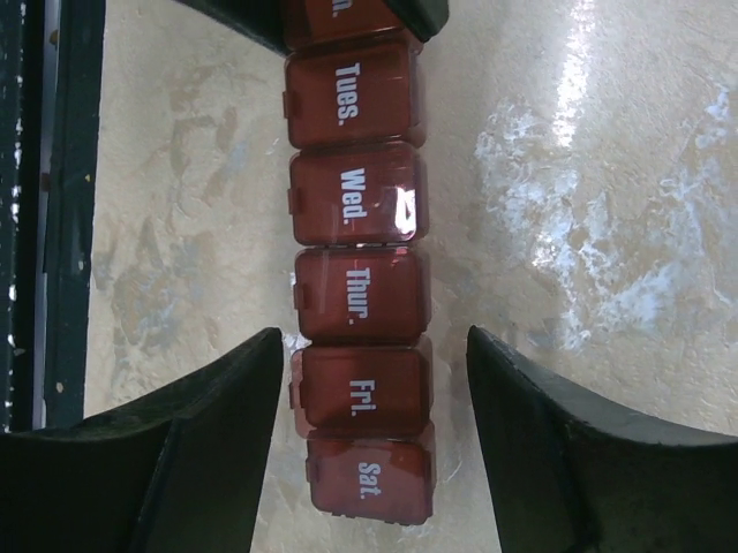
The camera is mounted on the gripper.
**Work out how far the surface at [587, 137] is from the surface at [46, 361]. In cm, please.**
~27.1 centimetres

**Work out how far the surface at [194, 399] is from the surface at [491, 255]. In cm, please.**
~12.2 centimetres

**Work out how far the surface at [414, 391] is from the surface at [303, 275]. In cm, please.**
~4.7 centimetres

